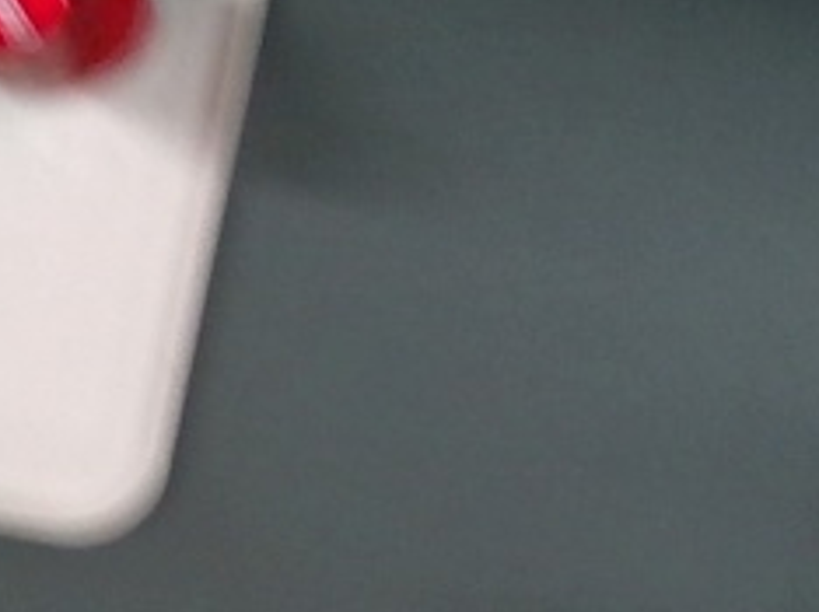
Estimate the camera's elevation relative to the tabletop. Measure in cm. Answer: 45.9
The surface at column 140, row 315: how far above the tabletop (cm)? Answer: 0.0
